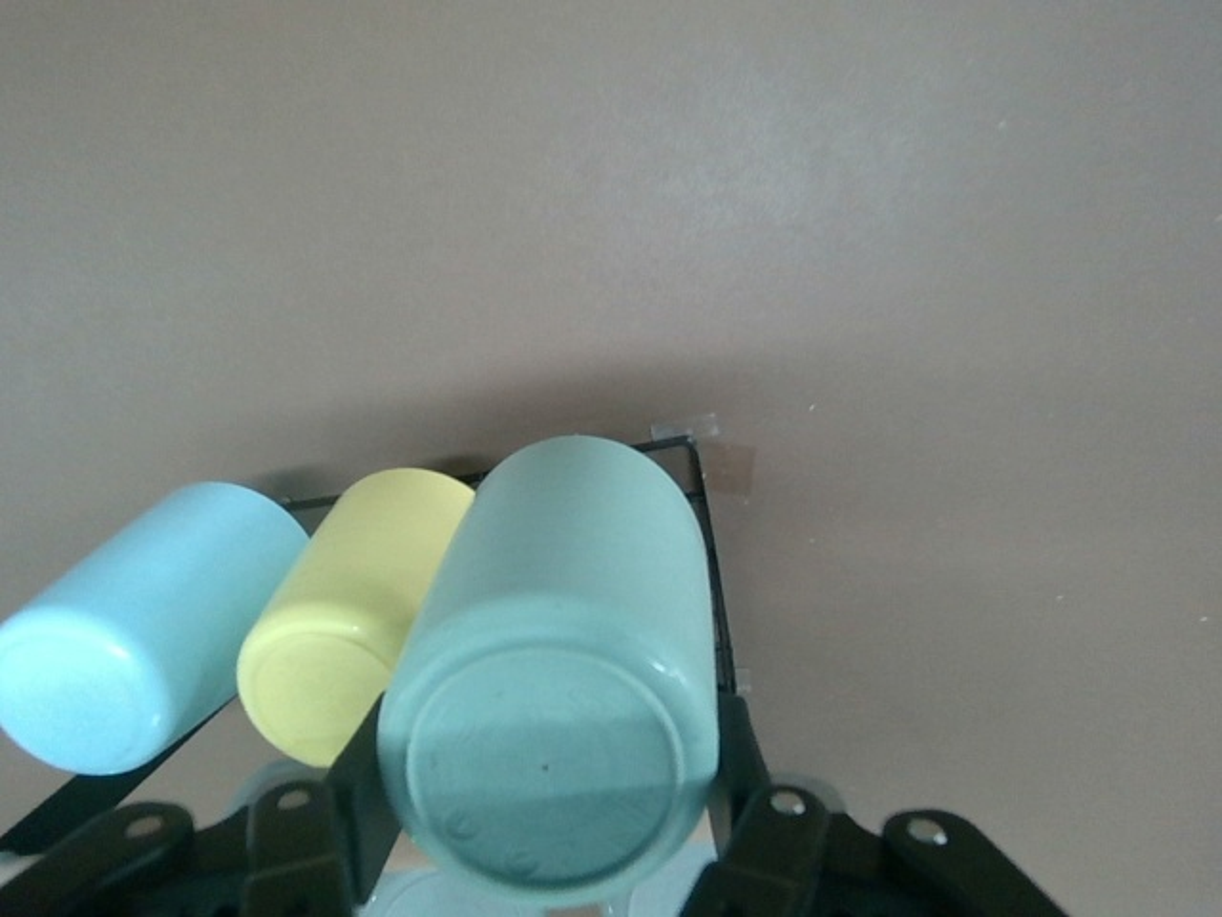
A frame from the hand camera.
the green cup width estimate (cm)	5.2
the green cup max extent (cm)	8.9
